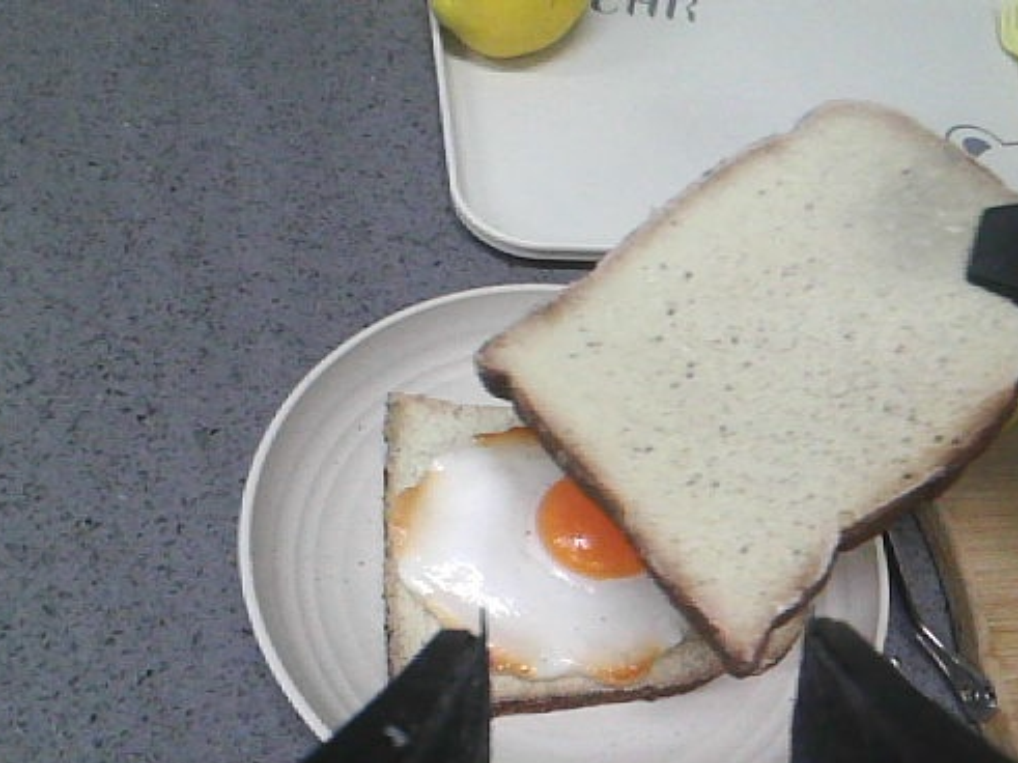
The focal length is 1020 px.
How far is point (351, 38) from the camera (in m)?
0.467
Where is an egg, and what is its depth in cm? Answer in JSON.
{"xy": [500, 540], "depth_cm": 30.5}
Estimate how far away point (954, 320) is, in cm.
27.1
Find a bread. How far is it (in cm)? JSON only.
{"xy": [776, 372], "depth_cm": 26.6}
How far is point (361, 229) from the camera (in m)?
0.402
